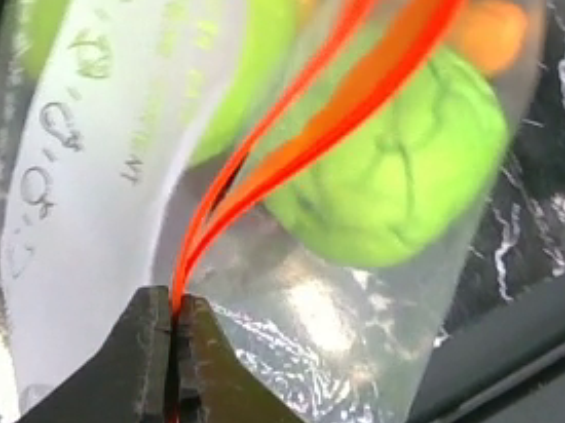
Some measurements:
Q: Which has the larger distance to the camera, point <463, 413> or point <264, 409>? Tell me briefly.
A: Farther: point <463, 413>
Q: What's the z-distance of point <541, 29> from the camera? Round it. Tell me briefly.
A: The camera is 14 in from point <541, 29>.
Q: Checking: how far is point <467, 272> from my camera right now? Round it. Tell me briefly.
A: That's 14 in.
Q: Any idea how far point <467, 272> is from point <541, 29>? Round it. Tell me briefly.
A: Approximately 4 in.
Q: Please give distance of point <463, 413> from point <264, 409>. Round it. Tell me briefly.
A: It comes to 12 in.
